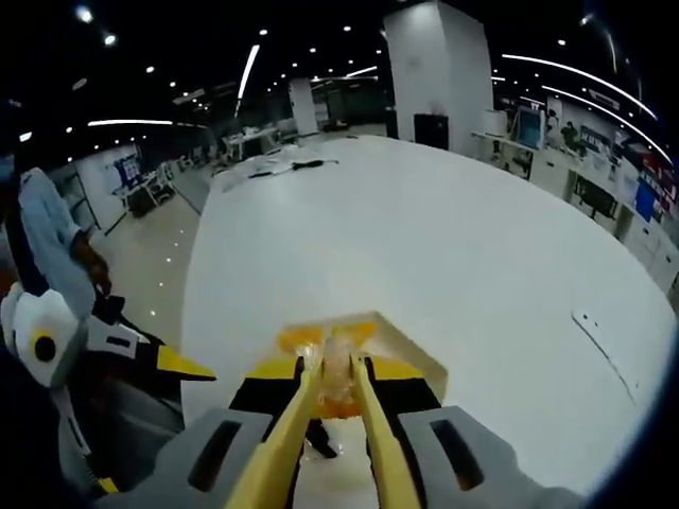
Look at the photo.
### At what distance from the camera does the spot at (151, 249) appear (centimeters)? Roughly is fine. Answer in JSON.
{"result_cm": 257}

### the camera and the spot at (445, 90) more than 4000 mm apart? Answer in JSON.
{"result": false}

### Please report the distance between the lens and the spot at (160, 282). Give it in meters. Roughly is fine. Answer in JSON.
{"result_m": 1.91}

